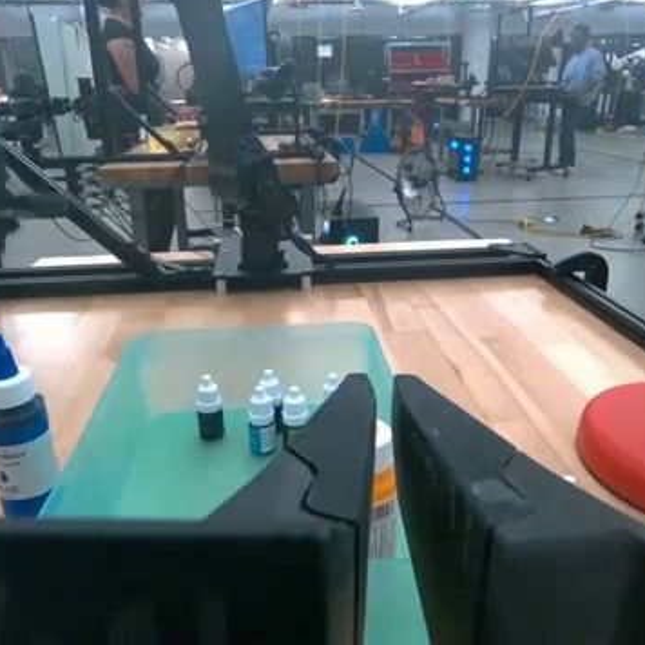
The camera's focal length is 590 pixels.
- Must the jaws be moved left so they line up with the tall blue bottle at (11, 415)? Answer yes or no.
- yes
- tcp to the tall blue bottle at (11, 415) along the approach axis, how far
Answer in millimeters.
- 150 millimeters
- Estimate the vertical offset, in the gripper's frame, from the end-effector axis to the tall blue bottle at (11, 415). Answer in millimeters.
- down: 85 millimeters
